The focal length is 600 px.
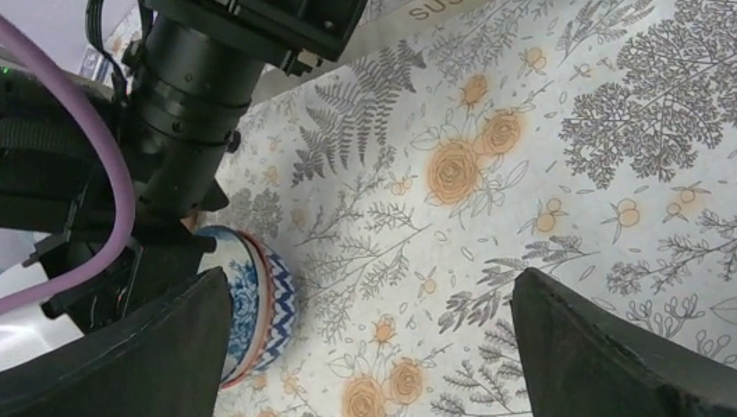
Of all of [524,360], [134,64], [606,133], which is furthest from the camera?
[606,133]

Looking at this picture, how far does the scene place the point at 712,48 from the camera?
30.3 centimetres

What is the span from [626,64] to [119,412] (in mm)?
324

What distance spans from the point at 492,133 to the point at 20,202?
0.873 feet

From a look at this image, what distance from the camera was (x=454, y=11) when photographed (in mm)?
352

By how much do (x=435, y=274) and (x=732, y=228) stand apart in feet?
0.57

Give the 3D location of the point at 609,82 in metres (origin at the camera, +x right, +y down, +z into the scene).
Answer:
(0.136, -0.071, 0.337)

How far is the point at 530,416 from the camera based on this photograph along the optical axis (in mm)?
333

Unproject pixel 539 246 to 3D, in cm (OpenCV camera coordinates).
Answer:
(9.9, 2.2, 34.8)

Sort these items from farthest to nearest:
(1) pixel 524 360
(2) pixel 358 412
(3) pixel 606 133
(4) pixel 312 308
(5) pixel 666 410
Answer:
(4) pixel 312 308
(2) pixel 358 412
(3) pixel 606 133
(1) pixel 524 360
(5) pixel 666 410

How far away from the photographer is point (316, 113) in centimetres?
50.8

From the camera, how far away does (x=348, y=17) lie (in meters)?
0.26

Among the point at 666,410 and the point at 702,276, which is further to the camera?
the point at 702,276

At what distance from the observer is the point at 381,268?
1.401 feet

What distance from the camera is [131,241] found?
30.2 centimetres

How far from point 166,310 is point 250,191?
1.465 ft

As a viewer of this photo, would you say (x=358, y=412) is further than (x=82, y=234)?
Yes

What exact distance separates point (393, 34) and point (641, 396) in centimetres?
32.8

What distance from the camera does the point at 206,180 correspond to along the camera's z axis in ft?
1.04

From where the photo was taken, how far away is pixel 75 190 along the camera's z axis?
0.28m

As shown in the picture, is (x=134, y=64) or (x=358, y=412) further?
(x=358, y=412)

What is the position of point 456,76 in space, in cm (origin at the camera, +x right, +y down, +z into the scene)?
(6.0, -9.1, 41.4)

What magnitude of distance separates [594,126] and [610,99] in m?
0.02
